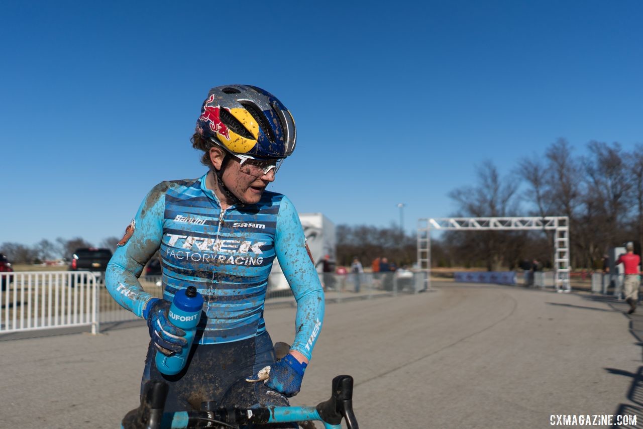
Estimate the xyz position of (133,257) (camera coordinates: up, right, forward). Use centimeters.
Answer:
(-19, -83, 245)

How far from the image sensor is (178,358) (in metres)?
2.06

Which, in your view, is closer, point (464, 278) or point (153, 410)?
point (153, 410)

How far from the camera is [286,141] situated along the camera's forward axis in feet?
7.84

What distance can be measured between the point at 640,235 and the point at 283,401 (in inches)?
2048

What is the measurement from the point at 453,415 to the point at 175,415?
15.5 feet

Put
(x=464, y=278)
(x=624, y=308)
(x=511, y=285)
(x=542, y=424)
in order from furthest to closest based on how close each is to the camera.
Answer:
(x=464, y=278)
(x=511, y=285)
(x=624, y=308)
(x=542, y=424)

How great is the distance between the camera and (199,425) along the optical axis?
1938 millimetres

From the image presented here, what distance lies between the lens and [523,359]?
927 centimetres

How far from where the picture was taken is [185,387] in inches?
87.8

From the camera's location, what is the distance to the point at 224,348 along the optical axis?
2332mm

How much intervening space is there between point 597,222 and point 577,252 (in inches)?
243

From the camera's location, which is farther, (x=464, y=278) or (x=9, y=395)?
(x=464, y=278)

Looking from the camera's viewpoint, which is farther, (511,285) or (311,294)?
(511,285)

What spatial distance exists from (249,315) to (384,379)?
19.1ft

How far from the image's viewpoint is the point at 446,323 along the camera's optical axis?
14.9 meters

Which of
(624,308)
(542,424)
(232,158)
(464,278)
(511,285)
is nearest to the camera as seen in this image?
(232,158)

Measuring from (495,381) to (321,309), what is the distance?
594 cm

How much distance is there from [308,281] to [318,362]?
6728 mm

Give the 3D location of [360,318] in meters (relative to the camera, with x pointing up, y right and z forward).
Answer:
(-3.03, 1.13, 16.16)

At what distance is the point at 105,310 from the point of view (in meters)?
15.9

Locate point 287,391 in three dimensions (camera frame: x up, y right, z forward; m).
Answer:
(-0.68, -0.13, 2.13)

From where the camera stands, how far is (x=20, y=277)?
10914mm
